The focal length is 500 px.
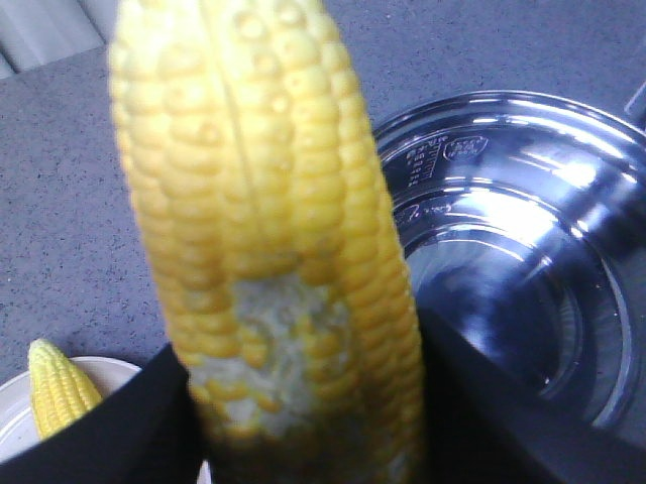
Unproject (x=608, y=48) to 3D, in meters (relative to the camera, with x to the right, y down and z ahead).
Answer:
(0.299, -0.169, 0.508)

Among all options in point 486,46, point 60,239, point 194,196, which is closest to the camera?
point 194,196

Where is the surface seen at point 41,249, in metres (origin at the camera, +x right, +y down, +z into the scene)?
(-0.233, 0.029, 0.433)

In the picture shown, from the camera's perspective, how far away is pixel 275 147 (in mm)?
75

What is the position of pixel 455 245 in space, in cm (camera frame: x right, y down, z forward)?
(11.1, 2.2, 38.4)

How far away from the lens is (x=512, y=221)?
370 mm

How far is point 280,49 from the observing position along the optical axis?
7.5 cm

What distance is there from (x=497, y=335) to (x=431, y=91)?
0.814 feet

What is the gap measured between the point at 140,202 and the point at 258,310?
0.026 meters

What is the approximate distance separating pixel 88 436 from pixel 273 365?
2.9cm

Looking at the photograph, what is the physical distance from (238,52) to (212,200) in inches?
0.87

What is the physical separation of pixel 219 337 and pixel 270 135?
3.4 centimetres

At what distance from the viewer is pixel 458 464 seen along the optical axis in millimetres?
87

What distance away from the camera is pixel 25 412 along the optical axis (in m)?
0.362

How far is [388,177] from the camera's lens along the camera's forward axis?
33.3cm

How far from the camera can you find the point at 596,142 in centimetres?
31.3

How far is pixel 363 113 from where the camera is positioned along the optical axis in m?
0.086

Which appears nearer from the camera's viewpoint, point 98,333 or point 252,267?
point 252,267

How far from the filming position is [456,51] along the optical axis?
514mm

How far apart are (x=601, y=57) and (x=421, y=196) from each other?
11.34 inches

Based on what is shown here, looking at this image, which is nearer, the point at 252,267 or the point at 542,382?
the point at 252,267

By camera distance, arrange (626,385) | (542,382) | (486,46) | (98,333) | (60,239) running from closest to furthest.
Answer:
(626,385), (542,382), (98,333), (60,239), (486,46)

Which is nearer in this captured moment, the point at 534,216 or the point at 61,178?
the point at 534,216
